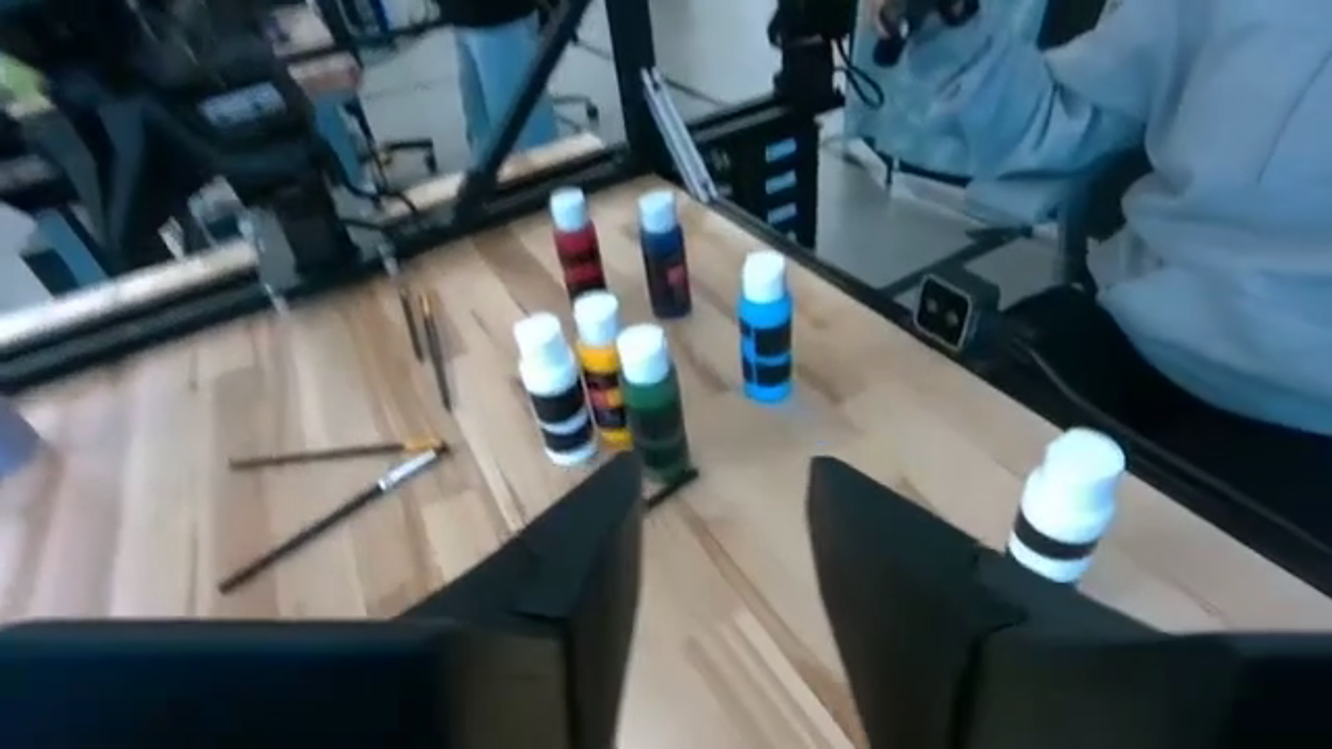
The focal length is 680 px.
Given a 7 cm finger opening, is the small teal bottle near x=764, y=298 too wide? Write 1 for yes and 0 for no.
0
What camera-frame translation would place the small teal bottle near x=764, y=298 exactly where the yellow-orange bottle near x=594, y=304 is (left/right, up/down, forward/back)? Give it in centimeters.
left 10.2; down 0.5; back 1.5
